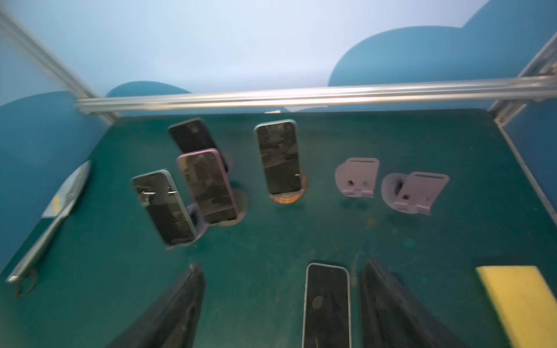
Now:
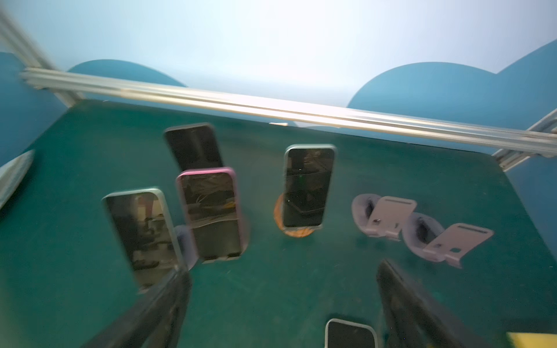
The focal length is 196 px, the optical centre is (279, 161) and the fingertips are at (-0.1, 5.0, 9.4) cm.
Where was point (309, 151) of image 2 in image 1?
[273, 126]
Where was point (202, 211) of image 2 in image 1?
[200, 184]
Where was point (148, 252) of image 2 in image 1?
[168, 221]
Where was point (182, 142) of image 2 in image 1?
[183, 135]
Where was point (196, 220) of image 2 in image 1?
[197, 192]
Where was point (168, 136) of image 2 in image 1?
[171, 132]
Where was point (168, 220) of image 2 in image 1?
[177, 195]
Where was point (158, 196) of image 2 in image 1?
[166, 175]
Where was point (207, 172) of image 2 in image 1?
[196, 153]
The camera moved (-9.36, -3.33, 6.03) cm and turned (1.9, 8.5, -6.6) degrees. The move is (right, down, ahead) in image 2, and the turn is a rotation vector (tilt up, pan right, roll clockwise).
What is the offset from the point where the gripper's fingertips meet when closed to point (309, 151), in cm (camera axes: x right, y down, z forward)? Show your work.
Match in image 1: (273, 126)
Lens distortion: small
Without the rotation = (273, 126) rotated by (-1.9, -8.5, 6.6) degrees = (247, 130)
Disparity in x = 247 − 309 = -62 px
Pixels from centre = 247 − 279 = -32 px
Depth = (focal length × move right − pixels from centre × move ahead) / disparity = (196 × (-9.36) − (-32) × 6.03) / (-62) = (-1834.56 − (-192.96)) / (-62) = -1641.6 / (-62) = 26.5 cm
Right of the camera = (x − centre x) × depth / focal length = (309 − 279) × 26.5 / 196 = 4.1 cm
Down from the camera = (y − centre y) × depth / focal length = (151 − 161) × 26.5 / 196 = -1.4 cm
From the fingertips = (right, down, depth) − fingertips = (4.1, -1.4, 26.5) − (-0.1, 5.0, 9.4) = (4.2, -6.4, 17.1) cm
Would the fingertips close on that exact spot? no
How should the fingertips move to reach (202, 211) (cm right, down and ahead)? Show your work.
Match in image 1: (200, 184)
Lens distortion: small
Without the rotation = (200, 184) rotated by (-1.9, -8.5, 6.6) degrees = (161, 181)
Disparity in x = 161 − 202 = -41 px
Pixels from centre = 161 − 279 = -118 px
Depth = (focal length × move right − pixels from centre × move ahead) / disparity = (196 × (-9.36) − (-118) × 6.03) / (-41) = (-1834.56 − (-711.54)) / (-41) = -1123.02 / (-41) = 27.4 cm
Right of the camera ≈ -10.8 cm
Down from the camera ≈ 6.5 cm
From the fingertips = (right, down, depth) − fingertips = (-10.8, 6.5, 27.4) − (-0.1, 5.0, 9.4) = (-10.7, 1.5, 18.0) cm
Would the fingertips close on that exact spot? no
